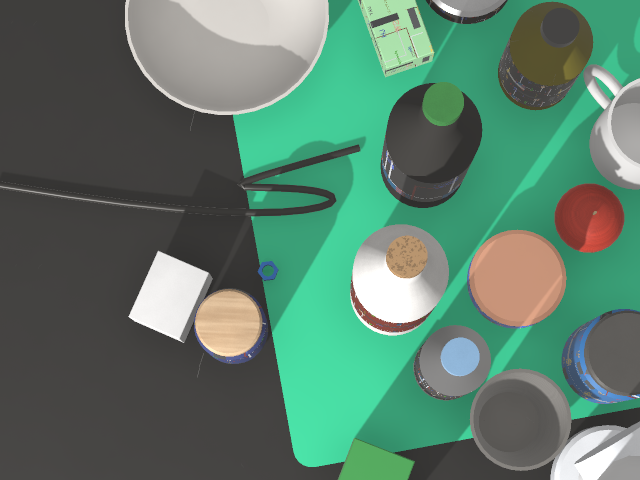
The distance from the camera to the cup at (520, 419) is 5.3 feet.
The distance from the camera to the block at (170, 296) is 5.2 feet.
The distance from the camera to the bottle at (452, 363) is 4.8 feet.
The distance from the camera to pixel (76, 339) is 5.4 feet.
The distance from the camera to pixel (219, 248) is 5.4 feet.
The distance from the camera to pixel (624, 432) is 4.7 feet.
From the lens, pixel (181, 379) is about 5.4 feet away.
